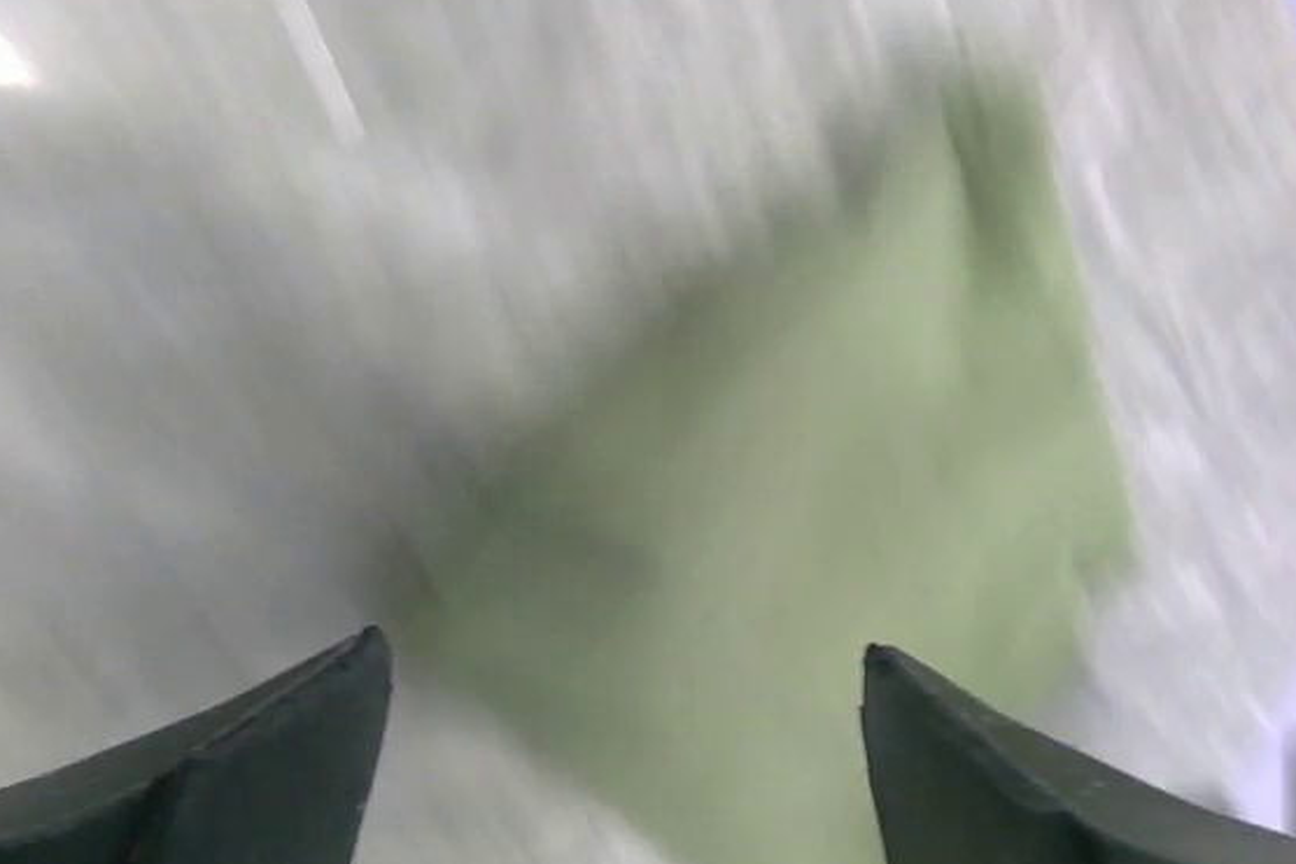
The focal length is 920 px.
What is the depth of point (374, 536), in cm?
22.4
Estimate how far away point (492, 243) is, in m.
0.22
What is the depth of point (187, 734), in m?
0.10
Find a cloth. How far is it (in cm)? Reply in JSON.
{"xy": [851, 452], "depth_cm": 31.4}
